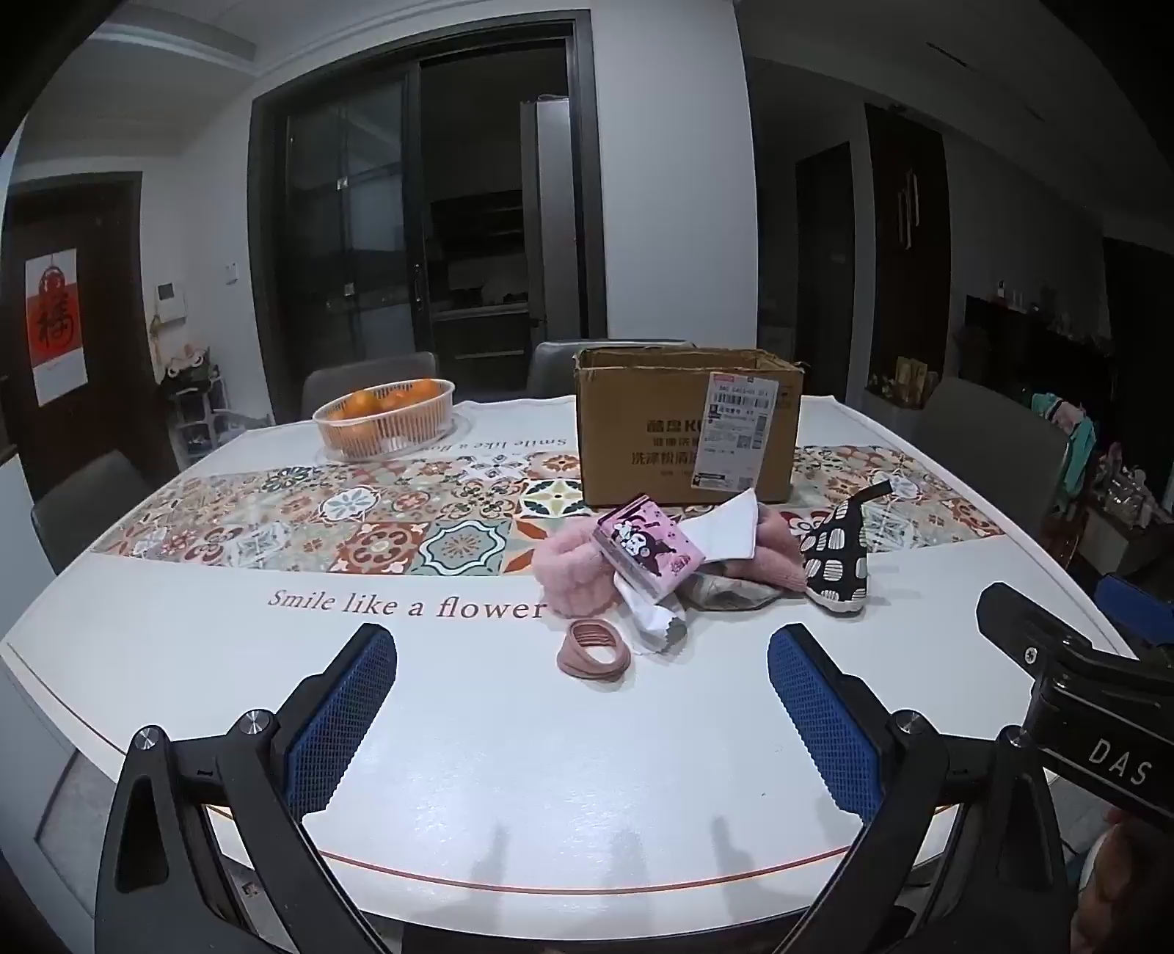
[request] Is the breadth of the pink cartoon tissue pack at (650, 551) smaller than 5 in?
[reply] Yes
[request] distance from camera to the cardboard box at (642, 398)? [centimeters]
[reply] 42.1 cm
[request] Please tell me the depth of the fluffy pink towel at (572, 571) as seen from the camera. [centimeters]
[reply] 31.4 cm
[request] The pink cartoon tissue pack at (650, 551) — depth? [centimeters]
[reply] 30.7 cm
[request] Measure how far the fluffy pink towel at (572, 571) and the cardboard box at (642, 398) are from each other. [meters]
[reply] 0.192 m
